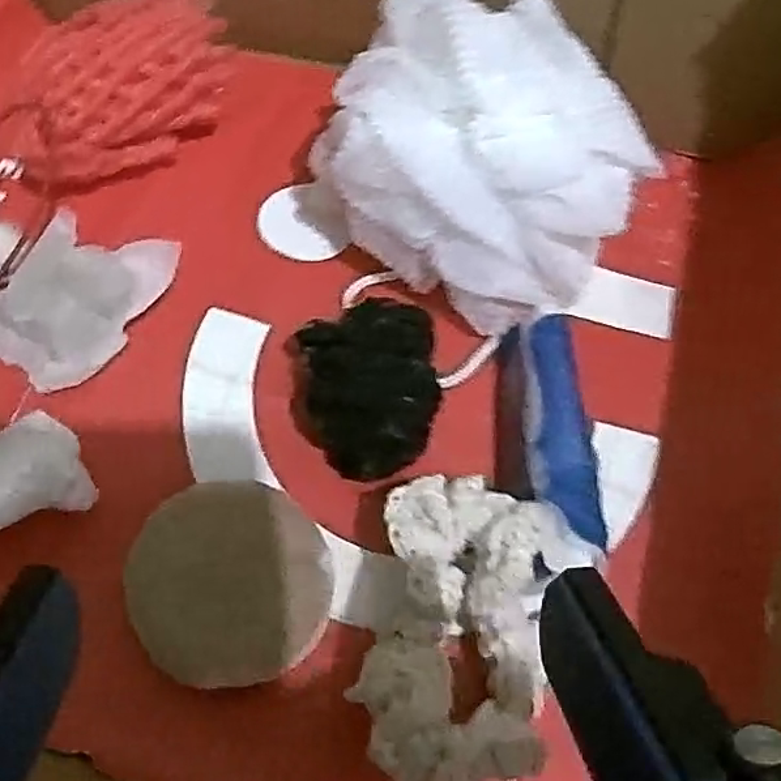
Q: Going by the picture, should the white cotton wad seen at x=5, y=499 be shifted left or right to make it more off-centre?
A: left
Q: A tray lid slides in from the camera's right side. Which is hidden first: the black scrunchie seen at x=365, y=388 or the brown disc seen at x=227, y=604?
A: the black scrunchie
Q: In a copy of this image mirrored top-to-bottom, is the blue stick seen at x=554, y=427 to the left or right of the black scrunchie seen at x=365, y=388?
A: right
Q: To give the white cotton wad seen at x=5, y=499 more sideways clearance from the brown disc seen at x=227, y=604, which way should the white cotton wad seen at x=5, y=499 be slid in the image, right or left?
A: left
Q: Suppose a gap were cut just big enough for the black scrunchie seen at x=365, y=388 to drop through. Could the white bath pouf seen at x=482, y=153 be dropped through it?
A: no
